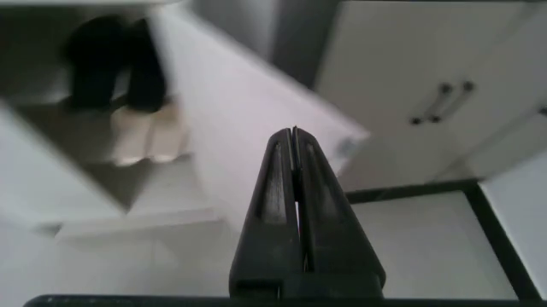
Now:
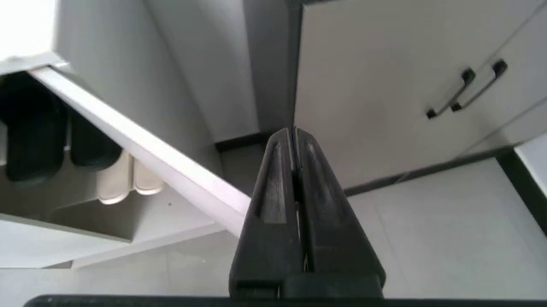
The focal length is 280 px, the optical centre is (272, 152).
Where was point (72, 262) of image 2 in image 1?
[60, 227]
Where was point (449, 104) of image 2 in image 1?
[429, 115]
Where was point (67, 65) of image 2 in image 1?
[181, 4]
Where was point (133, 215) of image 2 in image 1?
[132, 189]
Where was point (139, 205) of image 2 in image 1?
[139, 182]
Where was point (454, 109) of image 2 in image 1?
[433, 121]
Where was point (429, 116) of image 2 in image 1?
[412, 125]
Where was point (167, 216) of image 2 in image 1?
[164, 195]
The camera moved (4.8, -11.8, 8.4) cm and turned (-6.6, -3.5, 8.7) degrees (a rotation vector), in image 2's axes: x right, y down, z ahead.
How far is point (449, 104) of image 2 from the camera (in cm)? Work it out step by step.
Match in image 1: (429, 115)
Lens distortion: small
Without the rotation = (429, 115) rotated by (6.6, 3.5, -8.7) degrees = (447, 53)
Shift in y = 53 - 104 = -51 px
Pixels from centre = 53 - 152 = -99 px
Depth = (focal length × move down - pixels from centre × move ahead) / shift = (280 × (-11.8) - (-99) × 8.4) / (-51) = (-3304 - (-831.6)) / (-51) = -2472.4 / (-51) = 48.5 cm
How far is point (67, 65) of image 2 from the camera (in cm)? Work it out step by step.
Match in image 1: (181, 4)
Lens distortion: small
Without the rotation = (181, 4) rotated by (6.6, 3.5, -8.7) degrees = (169, -21)
Shift in x = 169 - 67 = 102 px
Pixels from centre = 169 - 272 = -103 px
Depth = (focal length × move right - pixels from centre × move ahead) / shift = (280 × 4.8 - (-103) × 8.4) / 102 = (1344 - (-865.2)) / 102 = 2209.2 / 102 = 21.7 cm
